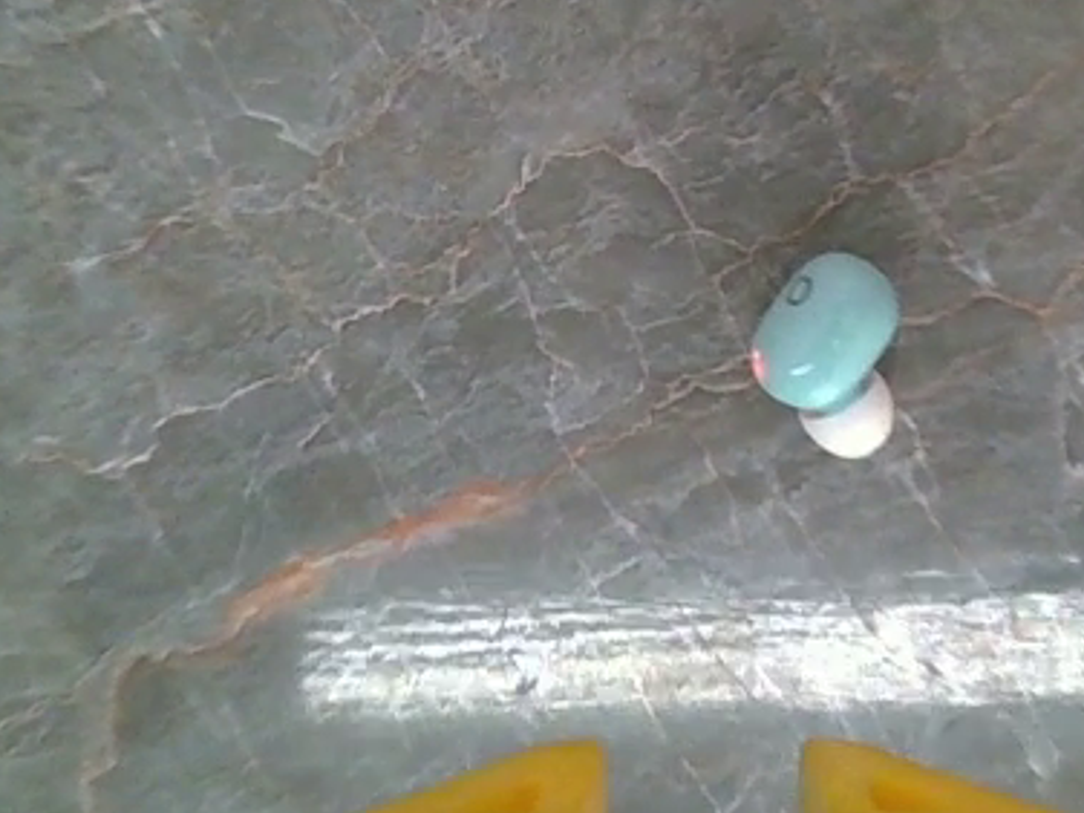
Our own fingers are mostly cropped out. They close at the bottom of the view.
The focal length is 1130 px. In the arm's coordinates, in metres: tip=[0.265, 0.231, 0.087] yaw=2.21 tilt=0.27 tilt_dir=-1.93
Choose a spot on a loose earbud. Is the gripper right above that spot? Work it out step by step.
Loose earbud: pixel (823, 344)
Spot straight below the gripper: (777, 500)
Error right in the image ≈ 0.006 m
Error up in the image ≈ 0.025 m
Image right, in the arm's axes = (cos(yaw), sin(yaw)) = (cos(2.21), sin(2.21)) = (-0.597, 0.803)
Image up, in the arm's axes = (-sin(yaw), cos(yaw)) = (-0.803, -0.597)
Move = error right * image right + error up * image up = 0.006 * (-0.597, 0.803) + 0.025 * (-0.803, -0.597) = (-0.024, -0.010) m
New position = tip + move = (0.265, 0.231) + (-0.024, -0.010) = (0.241, 0.221) m
Length of the move = sqrt((-0.024)^2 + (-0.010)^2) = 0.026 m
Lined up (within 0.02 m)? 0.026 >= 0.02, so no
